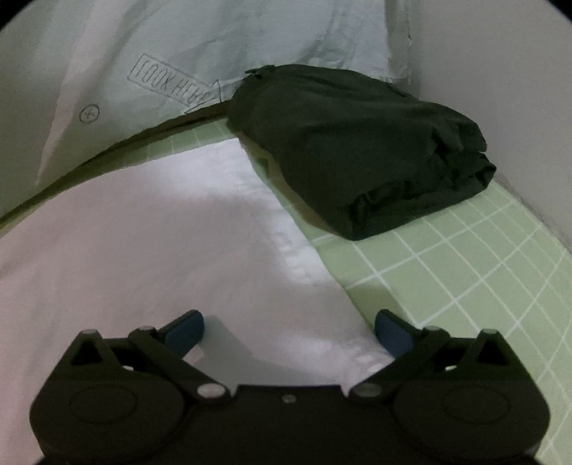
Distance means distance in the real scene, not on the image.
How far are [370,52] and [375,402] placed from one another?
432mm

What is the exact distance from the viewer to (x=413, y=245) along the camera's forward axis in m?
0.213

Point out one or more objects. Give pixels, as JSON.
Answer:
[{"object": "white garment", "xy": [161, 250]}]

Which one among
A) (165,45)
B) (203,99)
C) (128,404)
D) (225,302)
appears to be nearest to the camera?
(128,404)

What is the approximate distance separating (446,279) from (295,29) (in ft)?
1.108

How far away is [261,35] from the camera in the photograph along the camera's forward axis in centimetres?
25.5

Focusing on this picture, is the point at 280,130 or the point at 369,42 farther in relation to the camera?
the point at 369,42

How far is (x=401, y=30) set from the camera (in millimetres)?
277

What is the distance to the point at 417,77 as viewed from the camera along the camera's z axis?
31.0 centimetres

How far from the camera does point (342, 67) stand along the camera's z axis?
32.0 cm

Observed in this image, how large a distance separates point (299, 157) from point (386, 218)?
84 mm

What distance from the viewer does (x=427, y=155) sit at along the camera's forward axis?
0.199m

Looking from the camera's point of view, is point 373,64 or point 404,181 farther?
point 373,64

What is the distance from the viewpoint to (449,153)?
20.7 cm

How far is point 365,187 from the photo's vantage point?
0.614 feet

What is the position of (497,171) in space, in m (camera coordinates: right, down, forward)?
(0.267, -0.101, 0.261)

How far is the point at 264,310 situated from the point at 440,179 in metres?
0.186

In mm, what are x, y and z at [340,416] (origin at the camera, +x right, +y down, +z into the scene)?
(10, 35, 48)
